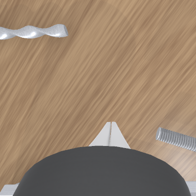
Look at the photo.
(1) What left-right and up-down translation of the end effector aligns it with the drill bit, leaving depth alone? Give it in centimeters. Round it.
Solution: I'd say 7 centimeters to the left and 6 centimeters up.
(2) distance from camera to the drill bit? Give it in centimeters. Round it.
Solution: 15 centimeters or so.
